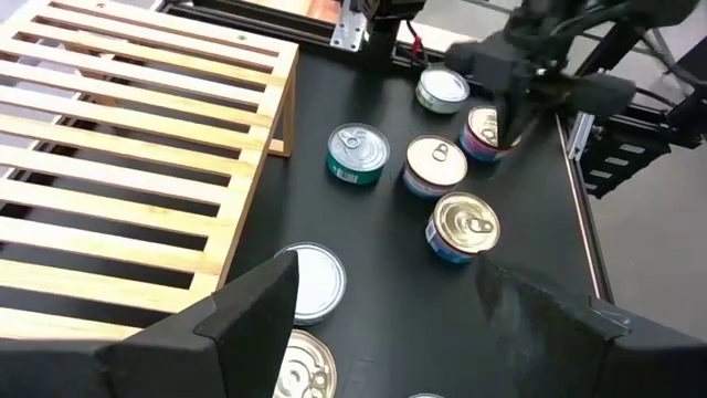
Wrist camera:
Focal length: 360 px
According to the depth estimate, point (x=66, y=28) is 345 mm from the camera.
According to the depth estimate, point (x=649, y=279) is 1479 mm from the camera.
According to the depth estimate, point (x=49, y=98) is 284 mm from the camera.
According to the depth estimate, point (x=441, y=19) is 2172 mm from the camera.
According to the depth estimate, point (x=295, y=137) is 510 mm from the camera.
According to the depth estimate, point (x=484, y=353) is 396 mm from the camera.
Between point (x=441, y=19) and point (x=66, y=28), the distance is 2209 mm.
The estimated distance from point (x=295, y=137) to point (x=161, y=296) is 332 mm.
